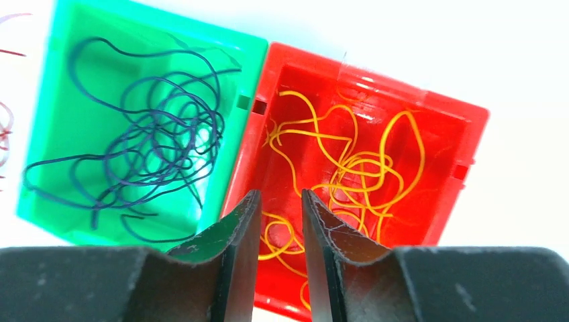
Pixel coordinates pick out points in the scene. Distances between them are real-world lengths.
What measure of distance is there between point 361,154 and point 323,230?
14.6cm

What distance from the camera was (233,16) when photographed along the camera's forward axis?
0.741 feet

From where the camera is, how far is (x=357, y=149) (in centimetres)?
22.6

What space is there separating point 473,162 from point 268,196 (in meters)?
0.143

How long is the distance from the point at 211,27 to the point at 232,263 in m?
0.133

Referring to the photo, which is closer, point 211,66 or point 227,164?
point 227,164

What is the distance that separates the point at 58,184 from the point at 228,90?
13.1 cm

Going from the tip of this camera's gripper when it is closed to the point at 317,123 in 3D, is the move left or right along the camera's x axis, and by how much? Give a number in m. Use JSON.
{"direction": "right", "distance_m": 0.028}

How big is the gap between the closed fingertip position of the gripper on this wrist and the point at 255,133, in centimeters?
3.6

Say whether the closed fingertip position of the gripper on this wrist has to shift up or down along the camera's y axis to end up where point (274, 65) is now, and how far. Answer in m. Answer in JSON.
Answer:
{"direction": "up", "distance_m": 0.067}

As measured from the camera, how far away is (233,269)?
0.066 m

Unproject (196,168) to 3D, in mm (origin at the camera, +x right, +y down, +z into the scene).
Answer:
(-71, 6, 238)

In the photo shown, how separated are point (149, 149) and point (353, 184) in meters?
0.164

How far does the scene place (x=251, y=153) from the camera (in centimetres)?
15.9

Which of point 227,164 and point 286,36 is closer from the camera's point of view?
point 227,164

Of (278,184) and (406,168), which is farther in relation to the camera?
(278,184)

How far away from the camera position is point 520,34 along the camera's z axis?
21.1 centimetres

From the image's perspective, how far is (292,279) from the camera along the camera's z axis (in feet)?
0.760

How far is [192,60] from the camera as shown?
225mm

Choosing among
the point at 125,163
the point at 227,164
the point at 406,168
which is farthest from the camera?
the point at 125,163

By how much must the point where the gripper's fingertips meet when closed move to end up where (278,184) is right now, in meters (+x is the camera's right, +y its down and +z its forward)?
(-0.002, 0.002, 0.085)

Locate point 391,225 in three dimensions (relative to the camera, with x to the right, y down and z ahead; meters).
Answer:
(0.079, 0.046, 0.210)

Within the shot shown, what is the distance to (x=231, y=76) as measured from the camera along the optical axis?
0.223 meters

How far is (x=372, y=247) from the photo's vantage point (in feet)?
0.248

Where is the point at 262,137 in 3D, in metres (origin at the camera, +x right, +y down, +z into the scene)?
(-0.012, -0.013, 0.162)

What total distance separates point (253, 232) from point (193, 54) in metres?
0.172

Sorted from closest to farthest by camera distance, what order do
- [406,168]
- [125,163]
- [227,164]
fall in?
[227,164], [406,168], [125,163]
